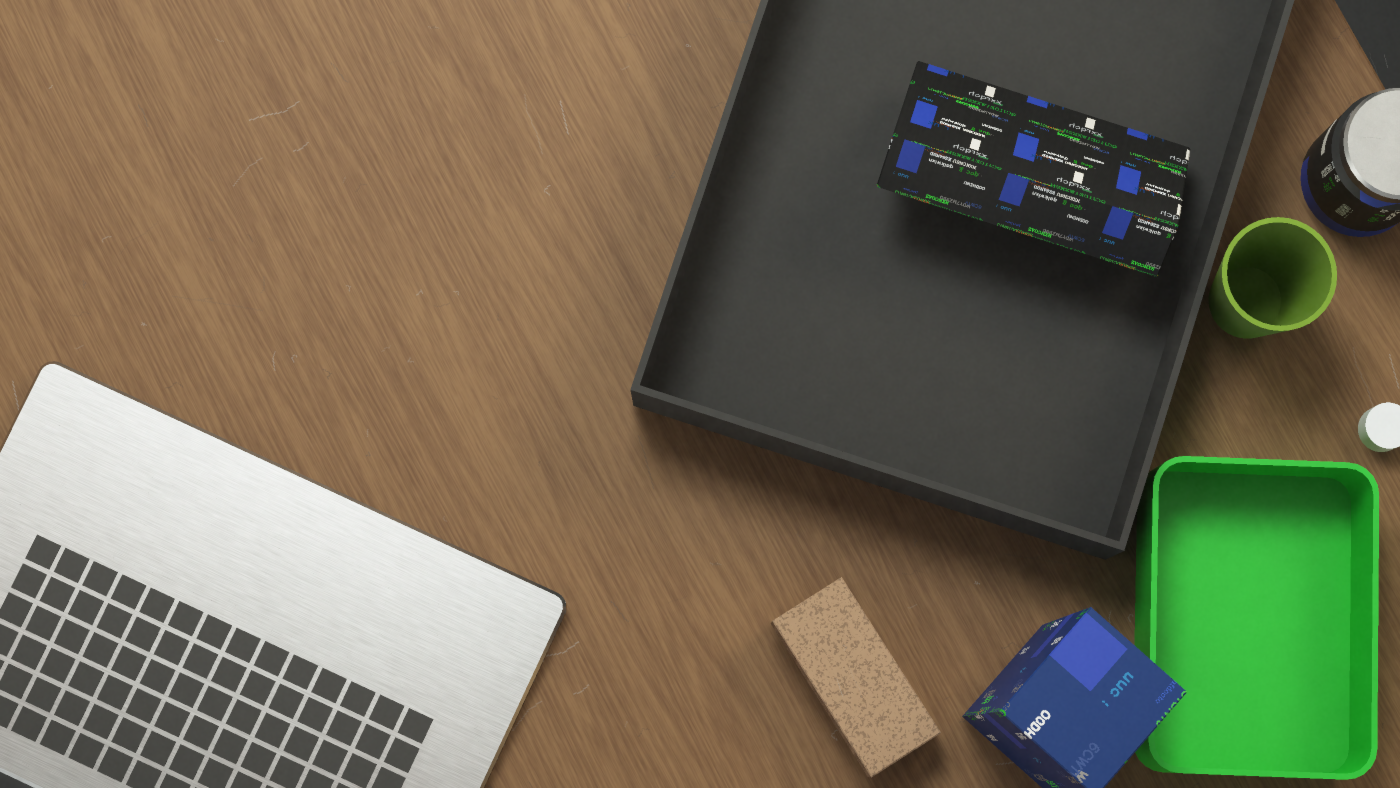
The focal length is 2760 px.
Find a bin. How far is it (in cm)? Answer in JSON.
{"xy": [1261, 615], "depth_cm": 166.1}
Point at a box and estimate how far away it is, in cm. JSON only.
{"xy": [1074, 703], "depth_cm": 144.9}
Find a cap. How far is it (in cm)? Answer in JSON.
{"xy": [1380, 427], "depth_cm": 165.8}
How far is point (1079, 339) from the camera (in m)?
1.682
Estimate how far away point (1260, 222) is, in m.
1.596
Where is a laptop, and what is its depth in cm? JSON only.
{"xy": [236, 617], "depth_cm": 165.1}
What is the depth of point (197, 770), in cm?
163.8
